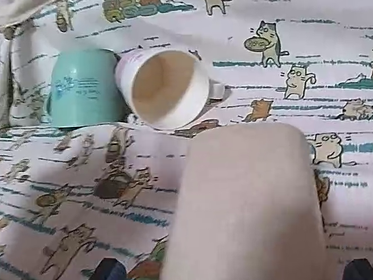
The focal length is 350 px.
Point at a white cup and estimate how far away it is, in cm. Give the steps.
Pixel: (168, 90)
Endpoints: (131, 110), (196, 56)
Apparent size = sqrt((196 - 131)^2 + (110 - 56)^2) = 85 px
Actual size: about 8.0 cm
Distance from the camera = focal length * actual size / apparent size = 350 * 8.0 / 85 = 32.9 cm
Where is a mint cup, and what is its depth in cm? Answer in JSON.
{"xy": [82, 97], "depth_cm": 35.6}
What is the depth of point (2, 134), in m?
0.452
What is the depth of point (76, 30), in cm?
38.6
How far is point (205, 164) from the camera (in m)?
0.175
